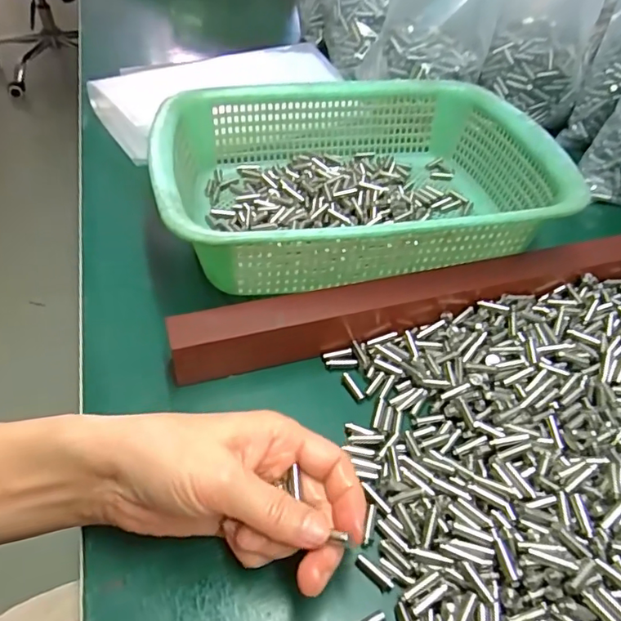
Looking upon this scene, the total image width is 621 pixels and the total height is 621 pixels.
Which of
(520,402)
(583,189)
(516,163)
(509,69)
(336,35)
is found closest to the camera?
(520,402)

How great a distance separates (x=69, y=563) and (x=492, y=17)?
26.69 inches

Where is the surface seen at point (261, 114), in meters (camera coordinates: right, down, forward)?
(-0.044, -0.178, 0.471)

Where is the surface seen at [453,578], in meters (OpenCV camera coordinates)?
(0.068, 0.128, 0.248)

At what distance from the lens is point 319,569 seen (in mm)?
214

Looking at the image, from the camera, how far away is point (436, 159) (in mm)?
510

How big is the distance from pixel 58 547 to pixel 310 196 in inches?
15.35

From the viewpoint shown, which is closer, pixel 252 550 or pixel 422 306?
pixel 252 550

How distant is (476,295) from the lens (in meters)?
0.361

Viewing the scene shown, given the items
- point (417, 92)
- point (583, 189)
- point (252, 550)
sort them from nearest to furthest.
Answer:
point (252, 550)
point (583, 189)
point (417, 92)

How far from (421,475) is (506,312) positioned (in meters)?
0.137

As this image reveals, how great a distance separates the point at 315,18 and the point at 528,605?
736 mm

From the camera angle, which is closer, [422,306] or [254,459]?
[254,459]

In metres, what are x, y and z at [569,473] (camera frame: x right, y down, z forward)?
(0.135, 0.085, 0.271)

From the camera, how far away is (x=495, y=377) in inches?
12.95

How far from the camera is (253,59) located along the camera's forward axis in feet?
2.025

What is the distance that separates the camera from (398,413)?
31.9 centimetres

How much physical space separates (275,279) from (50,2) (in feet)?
8.292

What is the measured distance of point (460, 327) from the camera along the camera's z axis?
1.156 feet

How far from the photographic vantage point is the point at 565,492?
26.6 cm

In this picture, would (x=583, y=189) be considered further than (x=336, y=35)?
No

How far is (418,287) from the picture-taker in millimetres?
347

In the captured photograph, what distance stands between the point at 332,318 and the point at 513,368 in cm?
11.9
